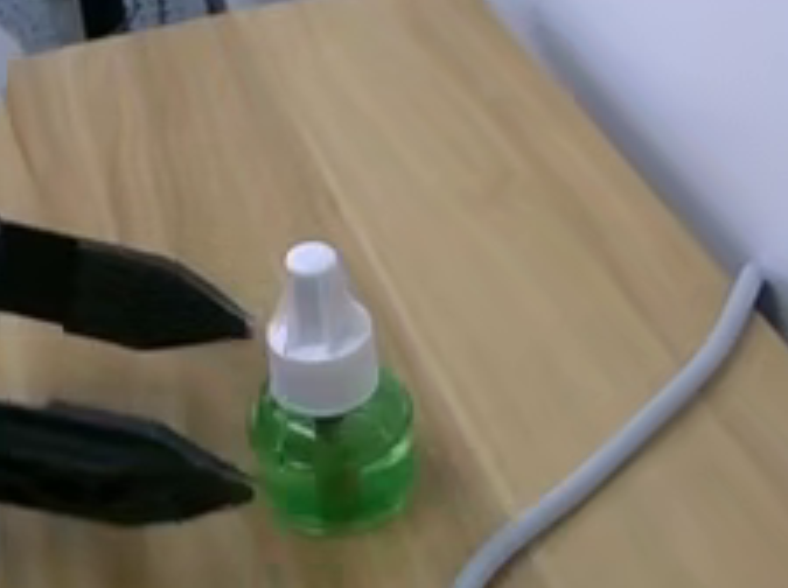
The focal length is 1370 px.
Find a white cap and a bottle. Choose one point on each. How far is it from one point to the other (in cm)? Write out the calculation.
White cap: at (323, 351), depth ≈ 34.9 cm
Bottle: at (330, 428), depth ≈ 35.9 cm
Offset across the image ≈ 2.0 cm
Depth offset = 35.9 - 34.9 = 1.0 cm
Total distance = sqrt(offset across the image^2 + depth offset^2) = sqrt(2.0^2 + 1.0^2) = 2.2 cm
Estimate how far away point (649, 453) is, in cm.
38.0
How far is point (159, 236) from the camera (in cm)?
48.2
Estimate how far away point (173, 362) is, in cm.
43.0
